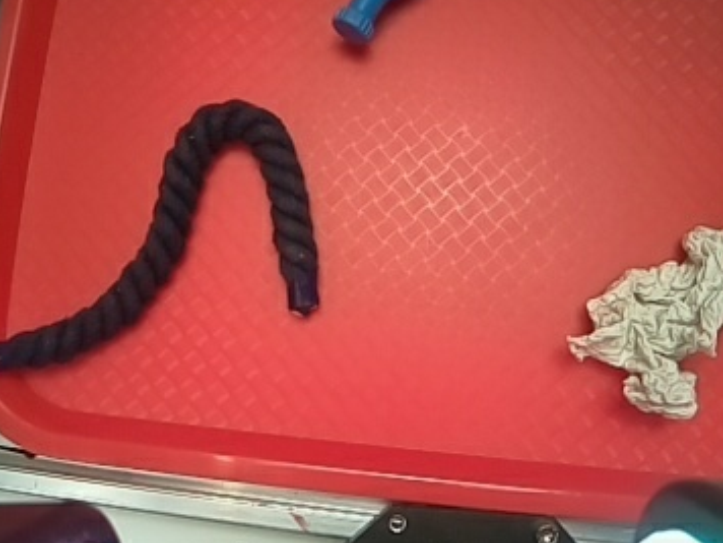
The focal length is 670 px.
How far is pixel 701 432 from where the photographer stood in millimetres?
280

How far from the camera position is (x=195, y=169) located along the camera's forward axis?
0.946ft

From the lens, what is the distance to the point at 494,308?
28.9 cm

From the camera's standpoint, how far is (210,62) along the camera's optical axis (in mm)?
307

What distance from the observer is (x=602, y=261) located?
0.953 feet

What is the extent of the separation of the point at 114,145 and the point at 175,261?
0.061m

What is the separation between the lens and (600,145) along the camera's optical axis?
11.73 inches

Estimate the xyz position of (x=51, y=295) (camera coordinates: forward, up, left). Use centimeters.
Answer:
(29.5, -1.1, 13.8)

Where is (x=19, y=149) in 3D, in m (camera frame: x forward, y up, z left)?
(0.299, 0.055, 0.154)

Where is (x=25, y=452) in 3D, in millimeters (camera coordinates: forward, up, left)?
(289, -80, 149)

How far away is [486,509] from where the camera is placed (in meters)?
0.268

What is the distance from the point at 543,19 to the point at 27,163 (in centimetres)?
24.4

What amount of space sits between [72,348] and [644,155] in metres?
0.264

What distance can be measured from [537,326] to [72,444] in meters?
0.204

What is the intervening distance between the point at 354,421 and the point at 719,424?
15.8 cm

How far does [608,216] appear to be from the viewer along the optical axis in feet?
0.963

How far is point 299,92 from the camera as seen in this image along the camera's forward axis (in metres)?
0.304

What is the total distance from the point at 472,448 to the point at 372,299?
7.6 centimetres
